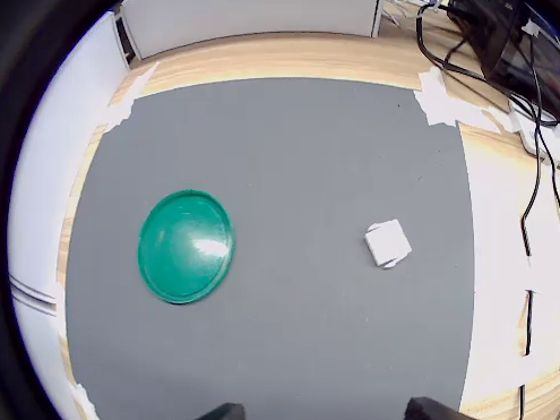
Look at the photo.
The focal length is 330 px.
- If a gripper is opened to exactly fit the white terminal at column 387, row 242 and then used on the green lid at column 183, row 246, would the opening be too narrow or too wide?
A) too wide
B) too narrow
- B)
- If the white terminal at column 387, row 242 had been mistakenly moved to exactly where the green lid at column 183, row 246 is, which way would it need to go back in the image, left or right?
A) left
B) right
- B)
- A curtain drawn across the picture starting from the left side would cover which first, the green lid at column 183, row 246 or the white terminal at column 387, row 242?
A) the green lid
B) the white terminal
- A)
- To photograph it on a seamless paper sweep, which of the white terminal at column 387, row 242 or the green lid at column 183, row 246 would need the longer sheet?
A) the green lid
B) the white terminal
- A)
